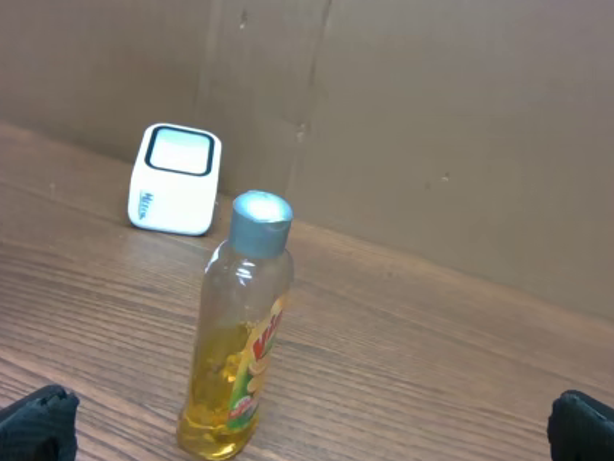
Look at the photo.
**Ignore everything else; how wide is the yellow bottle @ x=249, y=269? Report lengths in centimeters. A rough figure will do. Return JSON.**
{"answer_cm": 4}

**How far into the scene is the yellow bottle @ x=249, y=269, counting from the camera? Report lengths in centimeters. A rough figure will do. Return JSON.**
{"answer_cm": 24}

